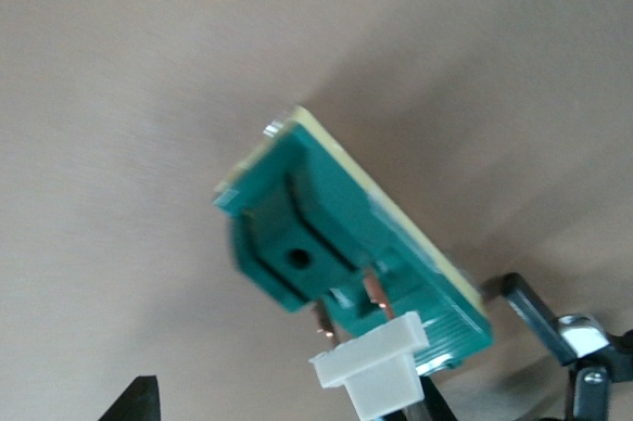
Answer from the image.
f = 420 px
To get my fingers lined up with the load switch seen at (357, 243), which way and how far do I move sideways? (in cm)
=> Roughly 2.5cm to the right.
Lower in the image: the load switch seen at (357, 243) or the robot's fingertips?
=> In the image, the robot's fingertips appear lower than the load switch seen at (357, 243).
